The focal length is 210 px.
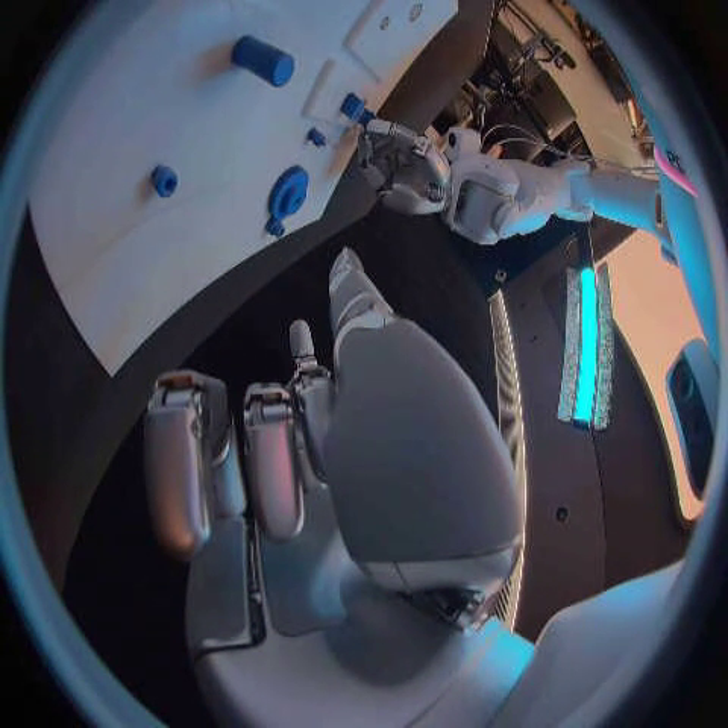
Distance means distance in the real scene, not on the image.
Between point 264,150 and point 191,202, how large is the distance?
0.254 ft

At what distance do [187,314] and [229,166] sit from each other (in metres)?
0.157

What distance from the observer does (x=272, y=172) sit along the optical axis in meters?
0.169

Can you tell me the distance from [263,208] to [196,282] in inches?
4.05

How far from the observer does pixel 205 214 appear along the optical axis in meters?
0.131

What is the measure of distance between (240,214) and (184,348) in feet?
0.564

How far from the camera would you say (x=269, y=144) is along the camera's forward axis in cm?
13.8

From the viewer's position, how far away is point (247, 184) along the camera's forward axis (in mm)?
153

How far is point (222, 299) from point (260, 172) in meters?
0.170

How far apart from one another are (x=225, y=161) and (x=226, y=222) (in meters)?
0.060

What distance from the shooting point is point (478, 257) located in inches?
76.37

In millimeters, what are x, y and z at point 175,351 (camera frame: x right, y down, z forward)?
(-246, -14, 210)

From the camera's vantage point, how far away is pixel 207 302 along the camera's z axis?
0.229m

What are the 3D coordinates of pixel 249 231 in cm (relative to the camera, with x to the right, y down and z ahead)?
(-13.2, -12.9, 20.8)

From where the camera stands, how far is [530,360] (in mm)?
1314

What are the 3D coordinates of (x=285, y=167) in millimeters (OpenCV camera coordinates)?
(-82, -177, 182)

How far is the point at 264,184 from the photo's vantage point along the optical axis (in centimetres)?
17.3

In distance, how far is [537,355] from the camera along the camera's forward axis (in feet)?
4.171
